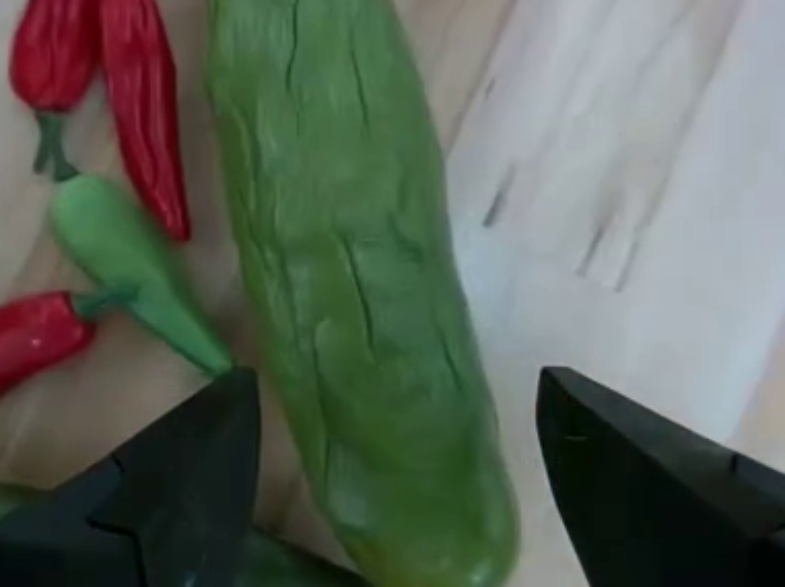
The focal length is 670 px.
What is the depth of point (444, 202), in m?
0.132
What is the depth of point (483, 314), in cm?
16.1
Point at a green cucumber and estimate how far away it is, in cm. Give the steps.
Pixel: (340, 221)
Edges: (243, 284), (450, 240)
Apparent size = √((450 − 243)² + (284 − 240)²) = 212 px
Physical size ≈ 4.0 cm
Distance from the camera = focal length × physical size ÷ apparent size = 670 × 4.0 ÷ 212 = 12.6 cm
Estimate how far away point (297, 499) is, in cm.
15.4
